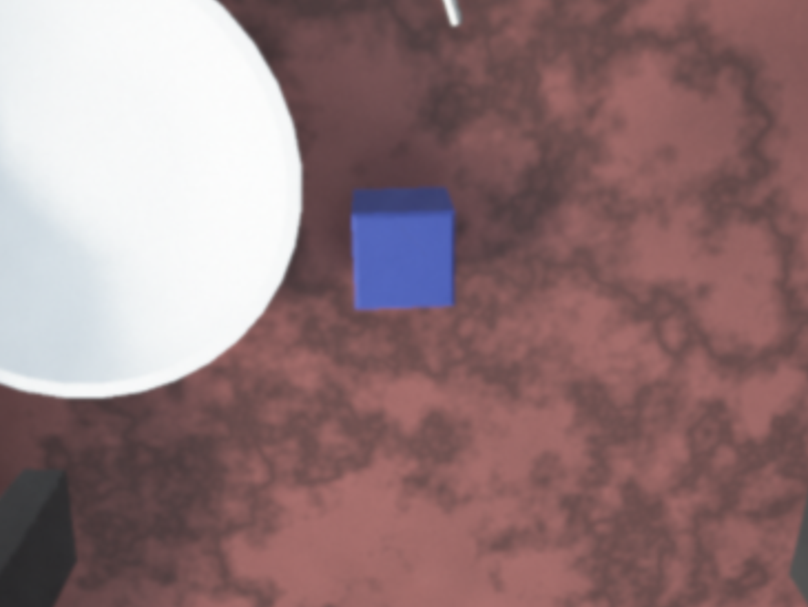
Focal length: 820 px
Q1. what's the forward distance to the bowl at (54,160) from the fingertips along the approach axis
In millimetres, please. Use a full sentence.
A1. For the fingertips to be even with the bowl at (54,160), the arm must advance 85mm.

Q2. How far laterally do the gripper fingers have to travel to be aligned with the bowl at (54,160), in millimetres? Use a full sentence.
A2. The lateral move that lines the hand up with the bowl at (54,160) is 85mm to the left.

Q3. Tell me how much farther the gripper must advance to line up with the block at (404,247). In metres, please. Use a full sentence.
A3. Ignoring sideways offset, the block at (404,247) is ahead of the fingertips along the gripper's pointing direction by 0.068m.

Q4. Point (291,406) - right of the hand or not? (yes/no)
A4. no

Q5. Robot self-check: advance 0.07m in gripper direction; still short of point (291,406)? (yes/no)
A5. yes

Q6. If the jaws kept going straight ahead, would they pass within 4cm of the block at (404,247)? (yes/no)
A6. yes

